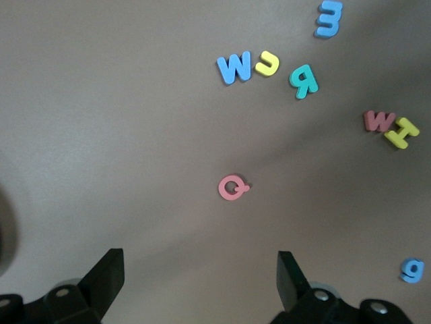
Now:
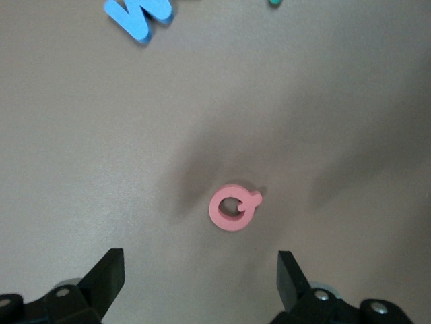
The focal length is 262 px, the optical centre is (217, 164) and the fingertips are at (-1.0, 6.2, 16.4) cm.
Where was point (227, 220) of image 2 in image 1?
[227, 193]
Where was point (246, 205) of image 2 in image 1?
[240, 189]
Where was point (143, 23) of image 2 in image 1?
[233, 76]
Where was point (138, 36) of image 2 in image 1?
[227, 81]
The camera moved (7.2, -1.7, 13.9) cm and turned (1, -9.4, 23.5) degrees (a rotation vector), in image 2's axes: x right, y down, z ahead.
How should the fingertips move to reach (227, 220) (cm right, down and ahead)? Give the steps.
Same point in image 1: (227, 193)
Lens distortion: small
Without the rotation = (227, 193) rotated by (-1, 9.4, -23.5) degrees = (282, 183)
Shift in x = 282 - 227 = 55 px
Pixels from centre = 282 - 217 = 65 px
Depth = (focal length · move right - pixels from centre · move ahead) / shift = (262 · 7.2 - 65 · 13.9) / 55 = (1886.4 - 903.5) / 55 = 982.9 / 55 = 17.9 cm
Right of the camera = (x - centre x) · depth / focal length = (227 - 217) · 17.9 / 262 = 0.7 cm
Down from the camera = (y - centre y) · depth / focal length = (220 - 164) · 17.9 / 262 = 3.8 cm
From the fingertips = (right, down, depth) - fingertips = (0.7, 3.8, 17.9) - (-1.0, 6.2, 16.4) = (1.7, -2.4, 1.5) cm
Between the fingers? no
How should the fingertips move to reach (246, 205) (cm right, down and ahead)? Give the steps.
Same point in image 1: (240, 189)
Lens distortion: small
Without the rotation = (240, 189) rotated by (-1, 9.4, -23.5) degrees = (293, 174)
Shift in x = 293 - 246 = 47 px
Pixels from centre = 293 - 217 = 76 px
Depth = (focal length · move right - pixels from centre · move ahead) / shift = (262 · 7.2 - 76 · 13.9) / 47 = (1886.4 - 1056.4) / 47 = 830 / 47 = 17.7 cm
Right of the camera = (x - centre x) · depth / focal length = (246 - 217) · 17.7 / 262 = 2.0 cm
Down from the camera = (y - centre y) · depth / focal length = (205 - 164) · 17.7 / 262 = 2.8 cm
From the fingertips = (right, down, depth) - fingertips = (2.0, 2.8, 17.7) - (-1.0, 6.2, 16.4) = (3.0, -3.4, 1.3) cm
Between the fingers? no
